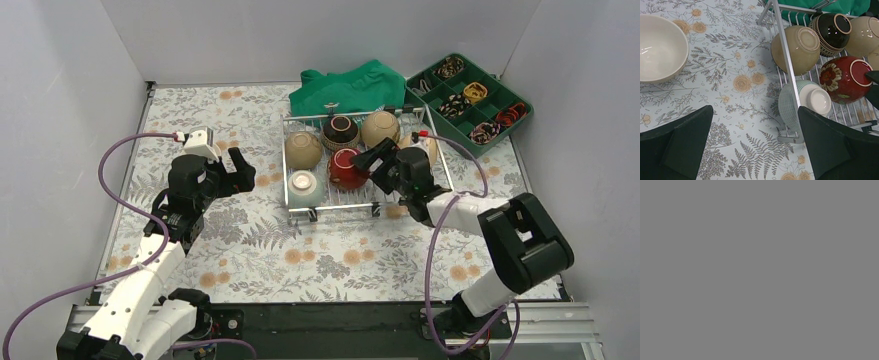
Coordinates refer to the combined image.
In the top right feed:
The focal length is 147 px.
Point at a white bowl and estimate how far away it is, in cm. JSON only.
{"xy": [658, 45], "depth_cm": 27.8}
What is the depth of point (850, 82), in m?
0.29
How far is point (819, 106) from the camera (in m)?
0.26
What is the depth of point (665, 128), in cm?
8.5
